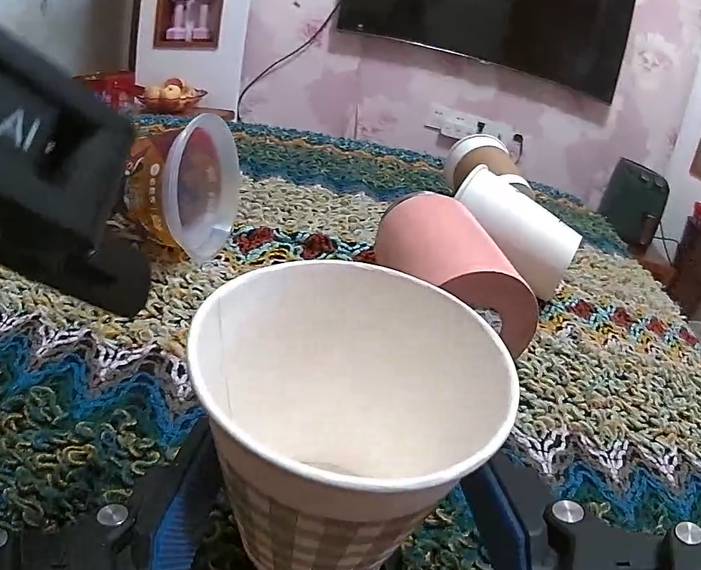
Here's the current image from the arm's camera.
Q: Which sits in front relative to the camera, the checked paper cup seen at x=336, y=492 or pixel x=188, y=181?
A: checked paper cup seen at x=336, y=492
Q: Seen from the camera, which is farther off, pixel x=561, y=396 or pixel x=122, y=484?
A: pixel x=561, y=396
Q: Is pixel x=689, y=348 nearer to the camera than pixel x=170, y=137, or the other way round?
A: pixel x=170, y=137
Q: How much depth separates pixel x=483, y=372 from pixel x=34, y=312 in centimetres? Leave out the unit.
A: 9.9
